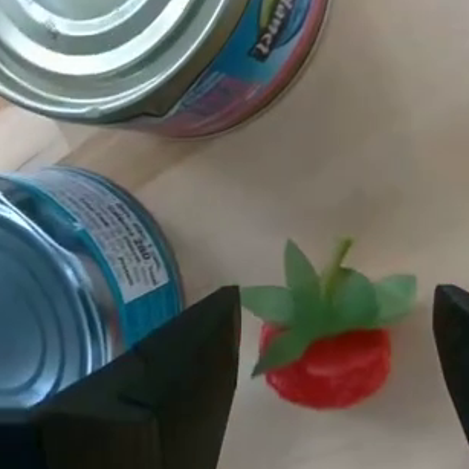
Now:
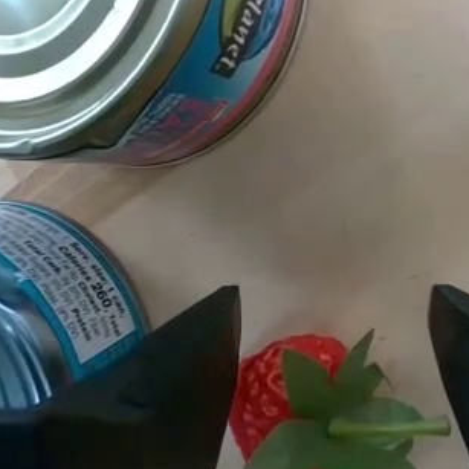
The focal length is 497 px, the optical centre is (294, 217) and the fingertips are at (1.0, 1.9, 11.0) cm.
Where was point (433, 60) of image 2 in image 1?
[438, 53]
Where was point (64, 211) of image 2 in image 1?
[112, 177]
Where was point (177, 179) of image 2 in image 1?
[213, 151]
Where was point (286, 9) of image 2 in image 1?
[313, 5]
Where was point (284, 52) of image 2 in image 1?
[310, 41]
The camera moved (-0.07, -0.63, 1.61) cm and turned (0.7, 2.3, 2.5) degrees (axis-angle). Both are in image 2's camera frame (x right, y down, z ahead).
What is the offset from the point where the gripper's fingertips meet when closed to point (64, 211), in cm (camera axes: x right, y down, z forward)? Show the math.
Match in image 1: (112, 177)
Lens distortion: small
Corrected for the turn = (112, 177) rotated by (-0.7, -2.3, -2.5) degrees = (88, 191)
Parallax in x = 88 - 64 = 24 px
Pixels from centre = 88 - 294 = -206 px
Depth = (focal length * move right - pixels from centre * move ahead) / parallax = (497 * (-0.07) - (-206) * 1.61) / 24 = (-34.79 - (-331.66)) / 24 = 296.87 / 24 = 12.4 cm
Right of the camera = (x - centre x) * depth / focal length = (64 - 294) * 12.4 / 497 = -5.7 cm
Down from the camera = (y - centre y) * depth / focal length = (211 - 217) * 12.4 / 497 = -0.1 cm
Offset = (right, down, depth) - fingertips = (-5.7, -0.1, 12.4) - (1.0, 1.9, 11.0) = (-6.7, -2.0, 1.4) cm
Between the fingers? no
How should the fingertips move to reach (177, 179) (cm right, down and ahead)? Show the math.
Match in image 1: (213, 151)
Lens distortion: small
Corrected for the turn = (213, 151) rotated by (-0.7, -2.3, -2.5) degrees = (190, 161)
Parallax in y = 161 - 179 = -18 px
Pixels from centre = 161 - 217 = -56 px
Depth = (focal length * move down - pixels from centre * move ahead) / parallax = (497 * (-0.63) - (-56) * 1.61) / (-18) = (-313.11 - (-90.16)) / (-18) = -222.95 / (-18) = 12.4 cm
Right of the camera = (x - centre x) * depth / focal length = (177 - 294) * 12.4 / 497 = -2.9 cm
Down from the camera = (y - centre y) * depth / focal length = (179 - 217) * 12.4 / 497 = -0.9 cm
Offset = (right, down, depth) - fingertips = (-2.9, -0.9, 12.4) - (1.0, 1.9, 11.0) = (-3.9, -2.8, 1.4) cm
Between the fingers? no
